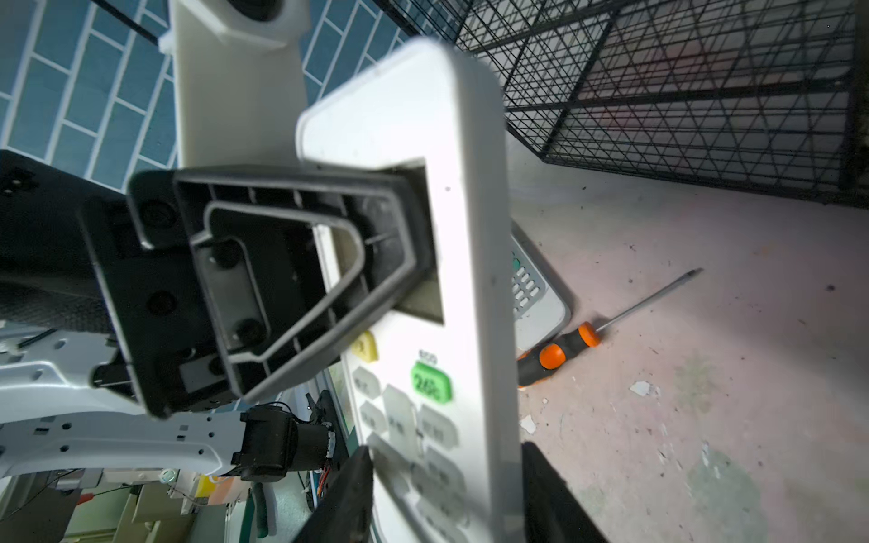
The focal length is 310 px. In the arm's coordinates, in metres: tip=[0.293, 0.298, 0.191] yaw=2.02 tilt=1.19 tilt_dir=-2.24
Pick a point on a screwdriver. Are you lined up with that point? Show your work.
Screwdriver: at (544, 359)
Spot straight below the gripper: (438, 459)
Offset right in the image ≈ -0.042 m, after correcting for the viewing angle (in raw pixels, the point is right of the landing spot)
Offset up in the image ≈ 0.070 m
Image right, in the arm's axes = (cos(yaw), sin(yaw)) = (cos(2.02), sin(2.02)) = (-0.434, 0.901)
Image up, in the arm's axes = (-sin(yaw), cos(yaw)) = (-0.901, -0.434)
Move = offset right × image right + offset up × image up = -0.042 × (-0.434, 0.901) + 0.070 × (-0.901, -0.434) = (-0.045, -0.068) m
Goal = tip + move = (0.293, 0.298) + (-0.045, -0.068) = (0.248, 0.230) m
Length of the move = √((-0.045)² + (-0.068)²) = 0.082 m
Lined up (within 0.02 m)? 0.082 ≥ 0.02, so no
